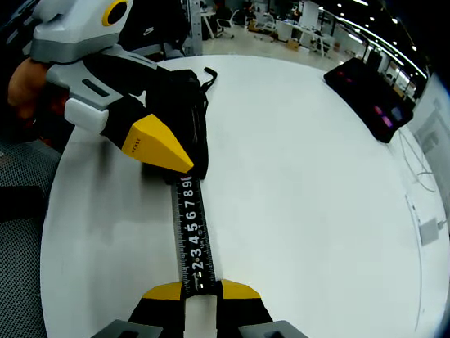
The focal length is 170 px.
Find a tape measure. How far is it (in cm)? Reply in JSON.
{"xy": [195, 257], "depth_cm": 11.3}
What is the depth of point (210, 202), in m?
0.155
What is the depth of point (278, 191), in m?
0.154
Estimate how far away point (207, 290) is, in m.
0.104
